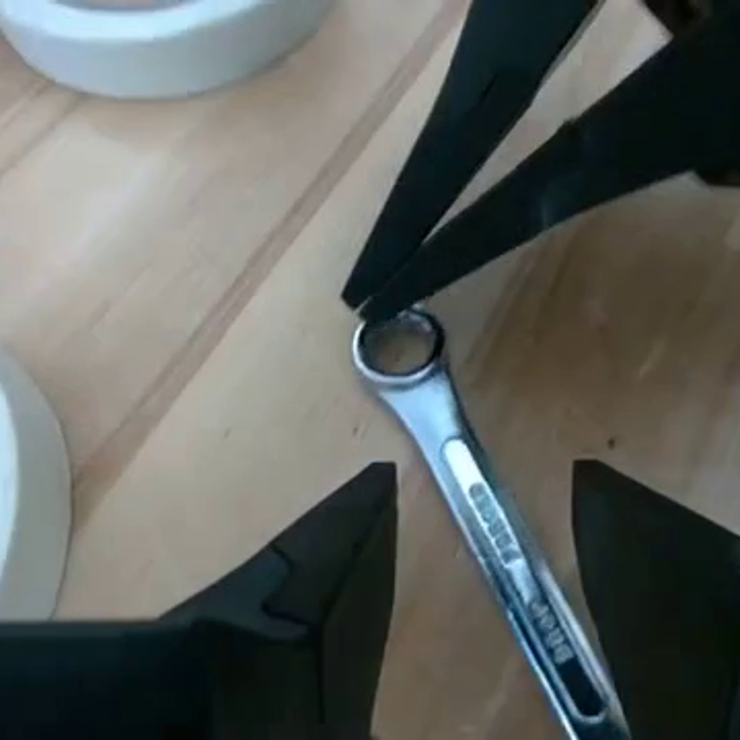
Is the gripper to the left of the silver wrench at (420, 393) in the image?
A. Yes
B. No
B
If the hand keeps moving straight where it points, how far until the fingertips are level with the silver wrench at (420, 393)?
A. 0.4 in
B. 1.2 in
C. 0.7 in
B
